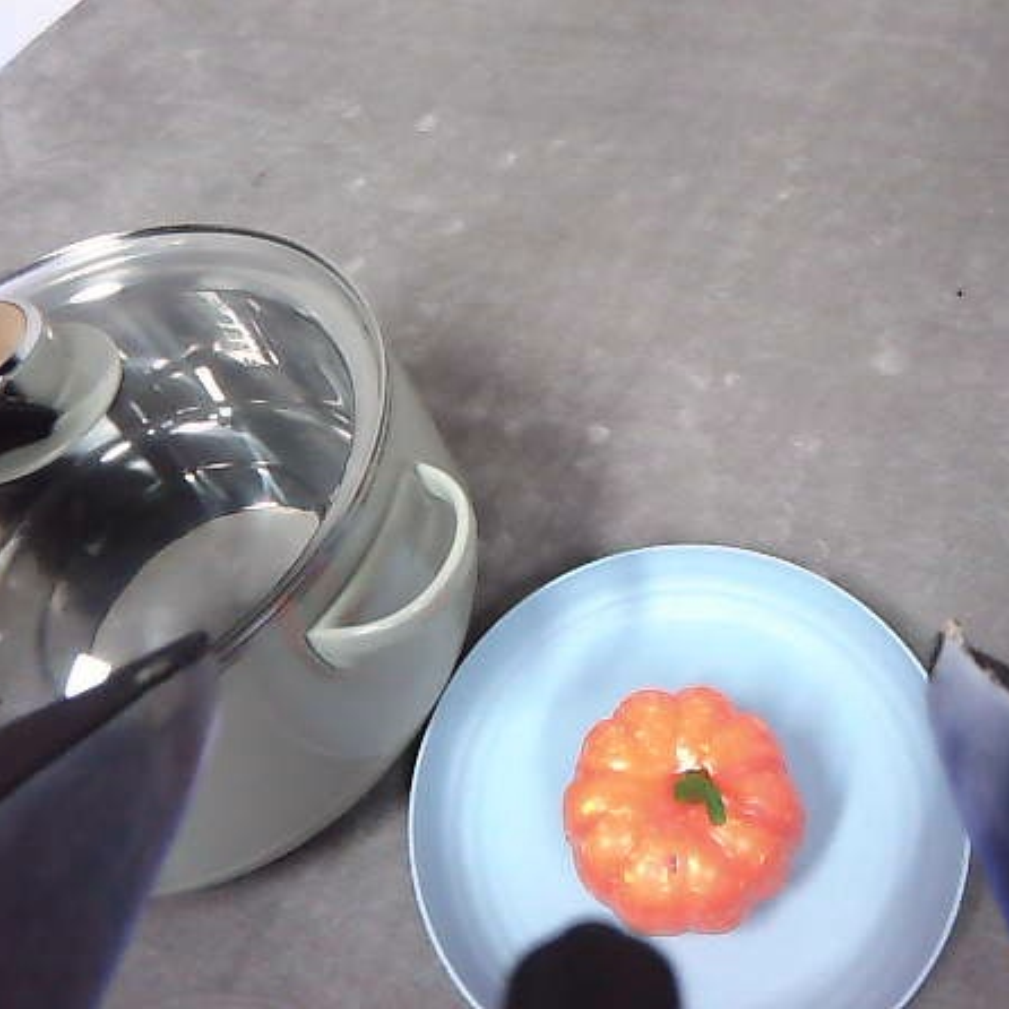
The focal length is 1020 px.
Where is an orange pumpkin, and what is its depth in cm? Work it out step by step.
Pixel: (682, 804)
Edges: (564, 816), (799, 805)
Size in pixels = sqrt((799 - 564)^2 + (816 - 805)^2) = 235 px
True size: about 7.7 cm
Depth = focal length * true size / size in pixels = 1020 * 7.7 / 235 = 33.4 cm
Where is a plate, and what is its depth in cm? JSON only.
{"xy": [743, 623], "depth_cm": 41.8}
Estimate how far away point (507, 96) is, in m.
0.688
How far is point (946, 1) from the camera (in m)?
0.659
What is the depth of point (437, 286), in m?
0.587
